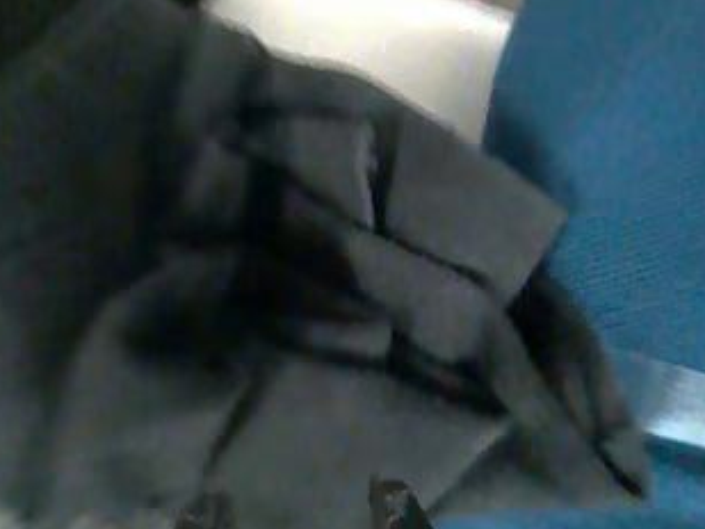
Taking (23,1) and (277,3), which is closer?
(23,1)

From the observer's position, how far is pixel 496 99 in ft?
0.47

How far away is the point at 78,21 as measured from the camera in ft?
0.39

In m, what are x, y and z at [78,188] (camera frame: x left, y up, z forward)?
(0.045, 0.012, 0.117)

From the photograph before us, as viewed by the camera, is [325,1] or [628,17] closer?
[628,17]

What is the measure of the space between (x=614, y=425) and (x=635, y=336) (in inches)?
0.58

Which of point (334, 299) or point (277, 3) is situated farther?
point (277, 3)

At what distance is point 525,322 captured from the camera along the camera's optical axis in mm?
130

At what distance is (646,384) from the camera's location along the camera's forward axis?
0.13 m

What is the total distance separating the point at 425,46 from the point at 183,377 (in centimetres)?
9.8

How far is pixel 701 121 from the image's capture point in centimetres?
12.2

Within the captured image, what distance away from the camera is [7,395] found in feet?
0.36

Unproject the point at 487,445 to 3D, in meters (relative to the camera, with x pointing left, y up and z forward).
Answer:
(-0.021, -0.029, 0.122)

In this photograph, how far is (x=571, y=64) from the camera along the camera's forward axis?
0.431ft

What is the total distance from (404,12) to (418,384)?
9.0 centimetres

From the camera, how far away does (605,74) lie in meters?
0.13

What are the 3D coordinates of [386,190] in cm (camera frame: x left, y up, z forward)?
(-0.6, 1.3, 13.0)

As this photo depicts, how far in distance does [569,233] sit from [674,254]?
1.6 cm

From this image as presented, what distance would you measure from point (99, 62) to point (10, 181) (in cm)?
2.5

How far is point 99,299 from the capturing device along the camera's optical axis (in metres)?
0.12

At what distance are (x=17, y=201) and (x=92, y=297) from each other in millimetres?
19
